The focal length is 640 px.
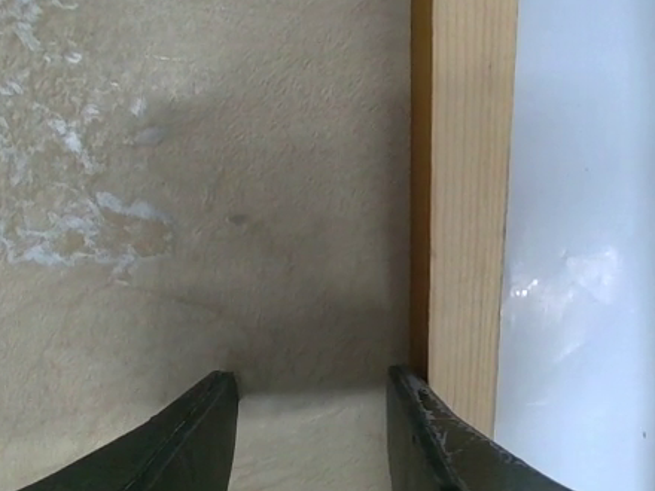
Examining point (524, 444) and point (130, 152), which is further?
point (524, 444)

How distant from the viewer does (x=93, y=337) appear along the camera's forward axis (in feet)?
0.473

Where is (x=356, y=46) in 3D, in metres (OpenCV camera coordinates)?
(0.006, -0.039, 0.129)

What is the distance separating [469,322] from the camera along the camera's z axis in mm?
134

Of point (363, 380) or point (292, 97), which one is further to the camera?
point (363, 380)

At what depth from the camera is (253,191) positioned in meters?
0.136

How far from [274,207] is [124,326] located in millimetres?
44

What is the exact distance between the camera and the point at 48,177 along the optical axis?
0.435ft

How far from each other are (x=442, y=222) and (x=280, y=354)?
5.0 centimetres

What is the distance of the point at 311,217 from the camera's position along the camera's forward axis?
139 millimetres

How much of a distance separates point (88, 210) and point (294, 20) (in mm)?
58

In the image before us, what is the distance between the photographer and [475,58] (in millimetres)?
122

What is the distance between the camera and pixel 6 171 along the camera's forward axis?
13.2cm

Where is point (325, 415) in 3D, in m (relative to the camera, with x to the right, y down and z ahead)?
(0.000, 0.042, 0.154)

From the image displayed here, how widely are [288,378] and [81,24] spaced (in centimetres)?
8.7

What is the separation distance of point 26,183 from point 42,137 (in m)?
0.010

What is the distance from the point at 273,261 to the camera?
0.141m

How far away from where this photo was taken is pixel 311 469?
159 mm

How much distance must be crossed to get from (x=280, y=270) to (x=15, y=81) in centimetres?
6.4

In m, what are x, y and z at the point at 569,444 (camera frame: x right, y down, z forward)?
(0.063, 0.052, 0.163)
